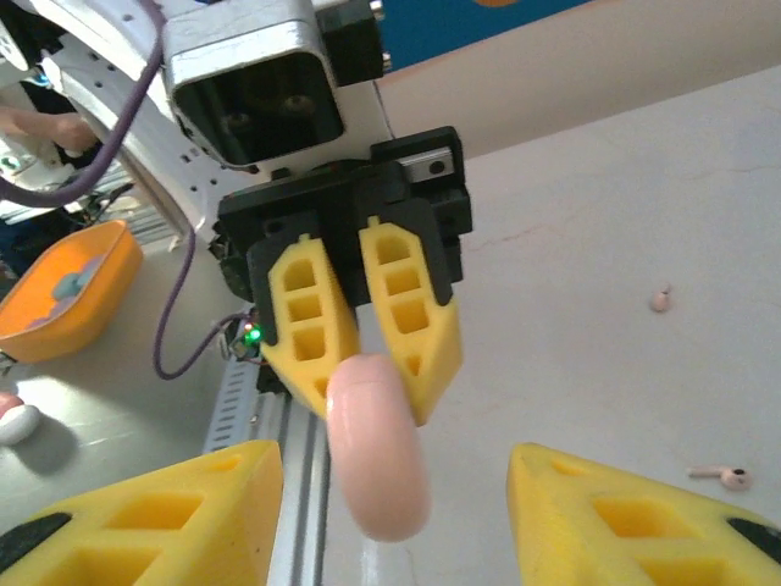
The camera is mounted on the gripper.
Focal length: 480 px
the case physical width	2.2 cm
max dimension of the case	4.8 cm
nearer the camera, the case or the orange bowl	The case
the stem at (x=726, y=475)–the orange bowl at (x=62, y=293) distance	84.0 cm
